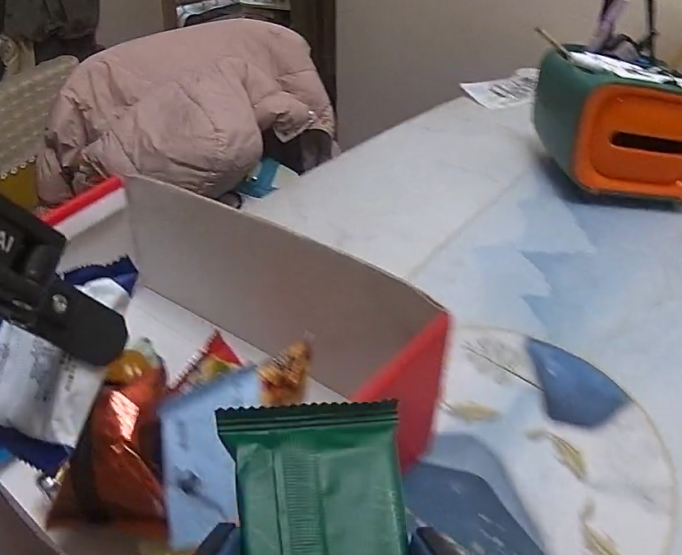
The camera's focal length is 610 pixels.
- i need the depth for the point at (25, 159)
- 1.699 metres
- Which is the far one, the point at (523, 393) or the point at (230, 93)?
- The point at (230, 93)
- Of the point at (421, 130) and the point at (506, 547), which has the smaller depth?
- The point at (506, 547)
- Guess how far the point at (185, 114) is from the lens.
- 1.022 metres
